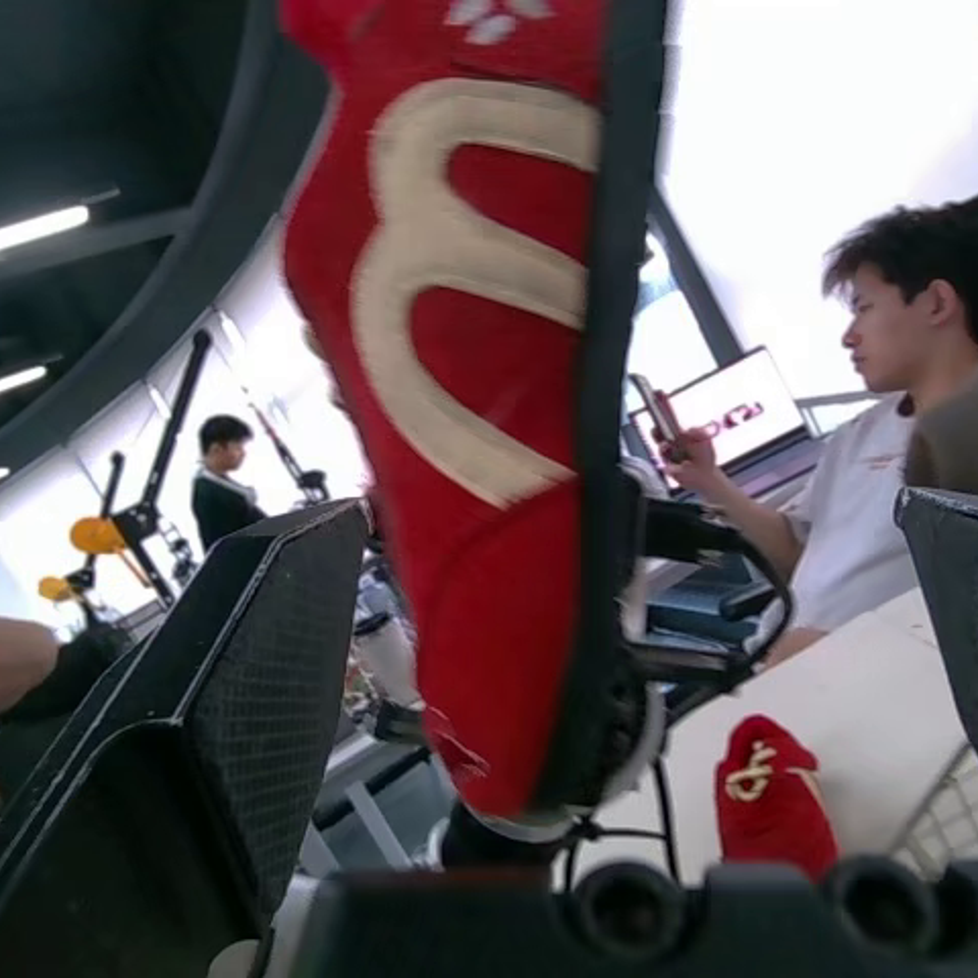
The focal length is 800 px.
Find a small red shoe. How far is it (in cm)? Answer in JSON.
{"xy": [773, 820], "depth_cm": 50.1}
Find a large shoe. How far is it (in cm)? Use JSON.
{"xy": [465, 235], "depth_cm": 10.7}
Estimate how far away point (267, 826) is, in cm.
7.2
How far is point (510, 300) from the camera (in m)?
0.108
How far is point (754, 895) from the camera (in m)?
0.048
